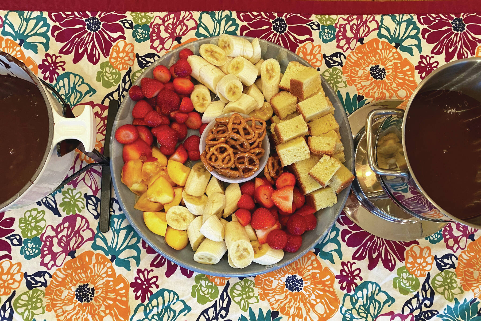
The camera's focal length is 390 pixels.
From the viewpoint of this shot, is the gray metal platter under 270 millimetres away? no
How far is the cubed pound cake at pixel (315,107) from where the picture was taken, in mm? 591
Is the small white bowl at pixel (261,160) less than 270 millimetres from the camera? no
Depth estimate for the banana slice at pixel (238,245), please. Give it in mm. 560
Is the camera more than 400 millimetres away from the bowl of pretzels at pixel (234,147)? yes
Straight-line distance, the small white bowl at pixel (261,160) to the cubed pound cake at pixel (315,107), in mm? 117
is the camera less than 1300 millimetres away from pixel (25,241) yes
